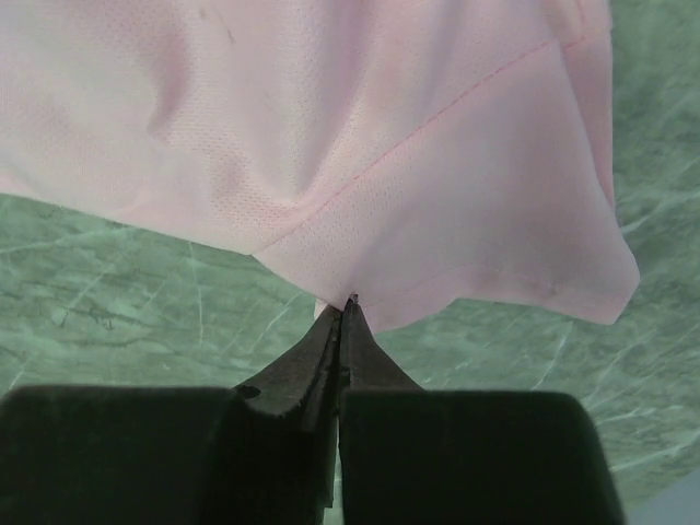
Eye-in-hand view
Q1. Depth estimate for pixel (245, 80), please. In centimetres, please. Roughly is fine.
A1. ~12 centimetres.

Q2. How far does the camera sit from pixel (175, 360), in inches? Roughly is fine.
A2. ~8 inches.

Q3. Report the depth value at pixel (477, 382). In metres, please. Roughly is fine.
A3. ~0.22 metres.

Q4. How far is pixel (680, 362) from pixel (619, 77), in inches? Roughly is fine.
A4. ~6 inches.

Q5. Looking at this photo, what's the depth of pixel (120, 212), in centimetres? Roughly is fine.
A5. ~15 centimetres.

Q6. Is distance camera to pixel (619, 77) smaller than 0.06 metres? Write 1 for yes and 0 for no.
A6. 0

